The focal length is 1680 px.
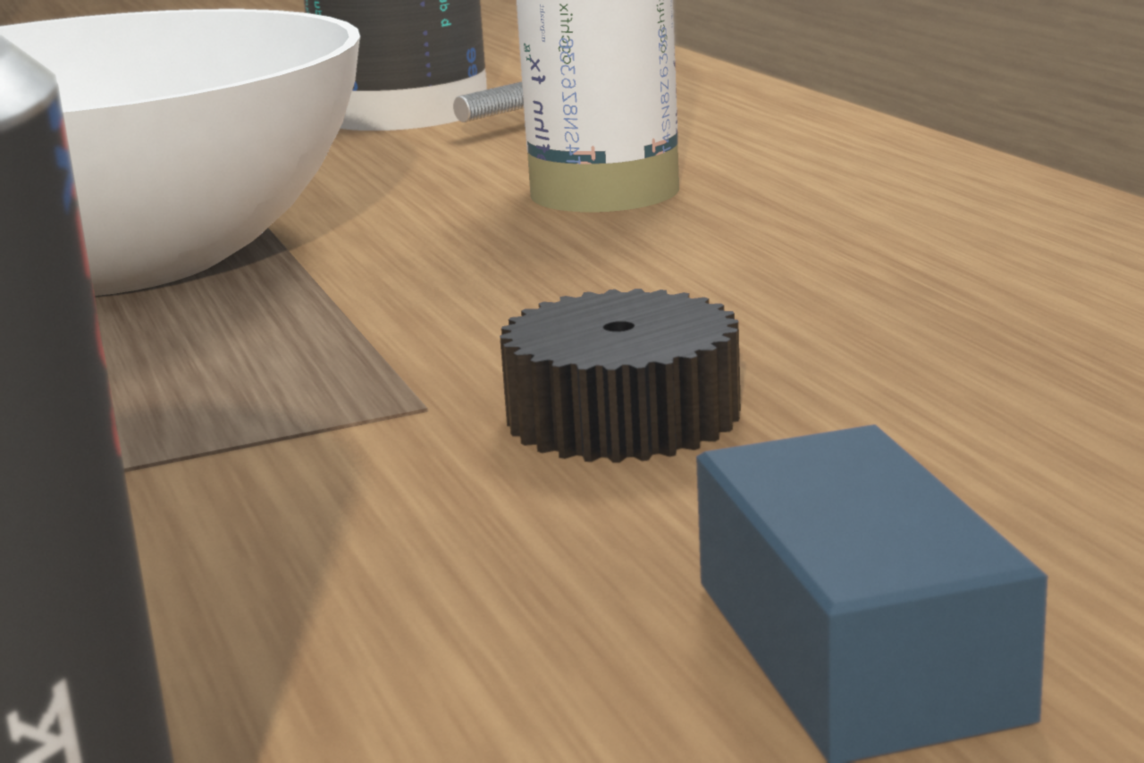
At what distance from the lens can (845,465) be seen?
267mm

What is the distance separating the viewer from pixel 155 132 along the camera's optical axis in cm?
40.8

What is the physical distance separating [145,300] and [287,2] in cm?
54.7

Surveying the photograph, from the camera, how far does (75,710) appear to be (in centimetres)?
17.9

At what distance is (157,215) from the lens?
1.393ft

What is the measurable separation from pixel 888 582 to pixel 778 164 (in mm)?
335

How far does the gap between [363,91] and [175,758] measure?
41.6 cm

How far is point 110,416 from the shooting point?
7.44 inches

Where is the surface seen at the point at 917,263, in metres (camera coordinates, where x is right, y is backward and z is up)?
(0.092, -0.446, 0.031)

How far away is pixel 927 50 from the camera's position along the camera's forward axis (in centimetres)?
400.0

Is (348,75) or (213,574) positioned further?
(348,75)

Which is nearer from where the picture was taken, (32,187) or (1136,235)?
(32,187)

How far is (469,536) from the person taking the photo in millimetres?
310

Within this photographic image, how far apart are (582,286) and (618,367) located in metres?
0.116

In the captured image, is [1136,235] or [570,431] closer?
[570,431]

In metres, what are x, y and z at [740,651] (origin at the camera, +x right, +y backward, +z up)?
(0.027, -0.266, -0.043)

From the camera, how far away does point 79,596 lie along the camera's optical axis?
178 mm

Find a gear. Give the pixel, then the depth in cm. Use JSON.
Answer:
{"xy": [621, 374], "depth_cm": 33.2}
